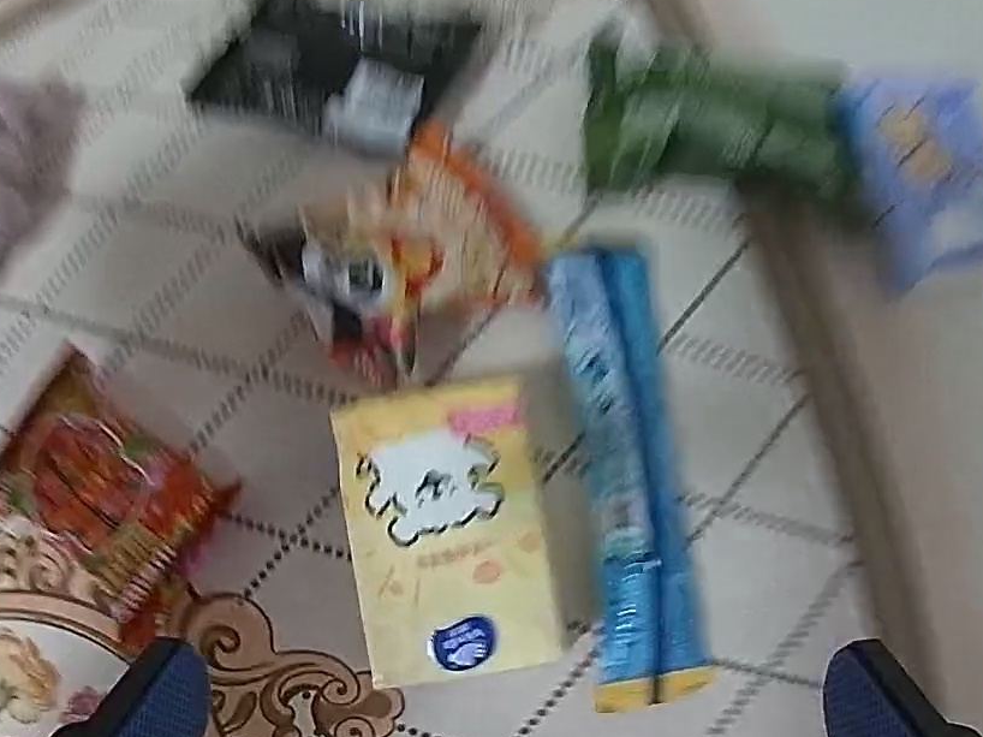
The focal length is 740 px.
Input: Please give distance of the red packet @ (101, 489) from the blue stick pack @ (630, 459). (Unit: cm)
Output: 19.5 centimetres.
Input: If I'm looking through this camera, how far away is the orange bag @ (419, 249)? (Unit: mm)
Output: 251 millimetres.
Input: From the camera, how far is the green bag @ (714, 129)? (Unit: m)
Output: 0.247 metres.
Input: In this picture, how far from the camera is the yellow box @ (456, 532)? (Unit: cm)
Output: 22.6 centimetres.
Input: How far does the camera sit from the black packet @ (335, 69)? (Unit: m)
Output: 0.278 metres.
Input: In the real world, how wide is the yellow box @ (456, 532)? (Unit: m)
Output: 0.063 metres.
